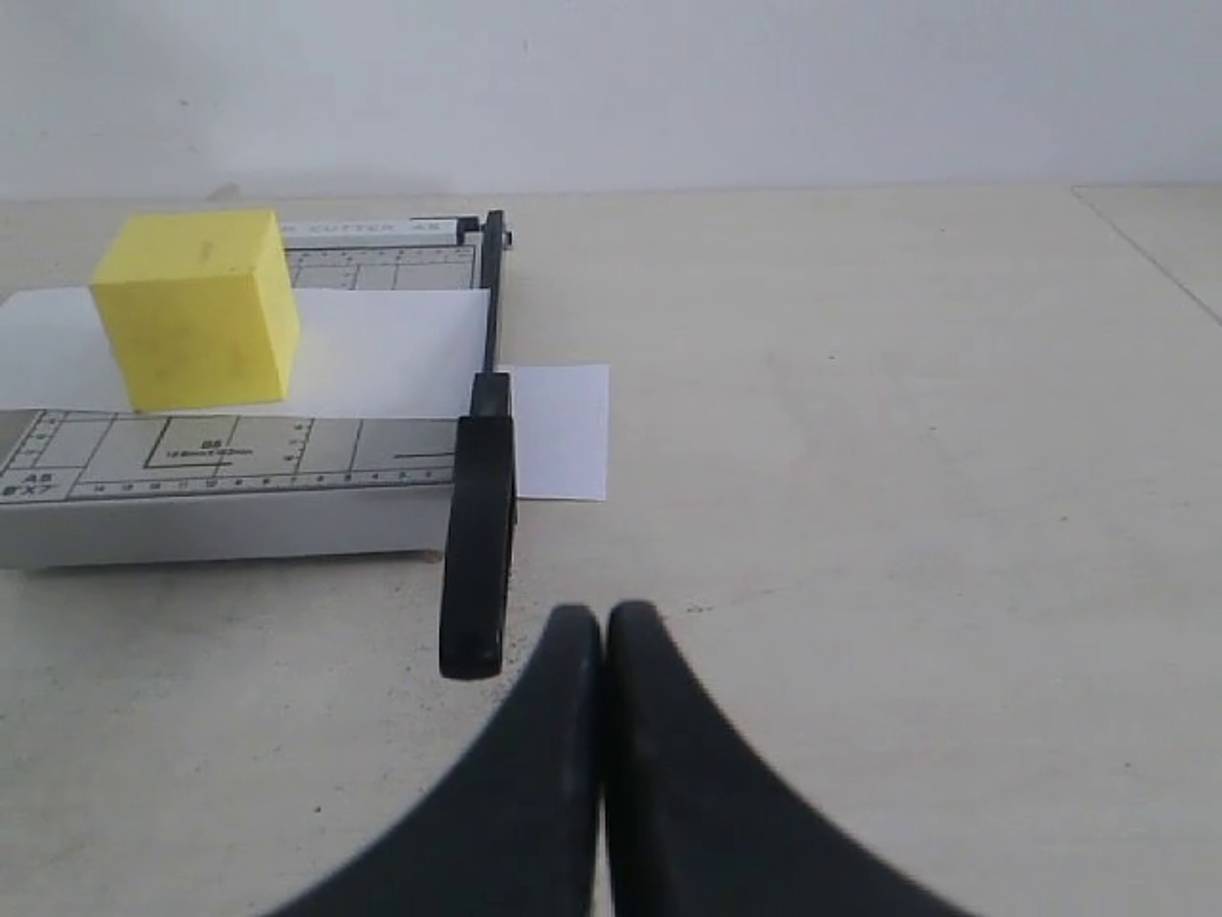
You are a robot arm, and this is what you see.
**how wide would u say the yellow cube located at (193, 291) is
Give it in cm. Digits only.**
8

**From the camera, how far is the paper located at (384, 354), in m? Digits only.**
0.43

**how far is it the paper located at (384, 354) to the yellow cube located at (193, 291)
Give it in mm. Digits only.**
89

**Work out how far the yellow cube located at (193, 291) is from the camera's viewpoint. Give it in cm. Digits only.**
36

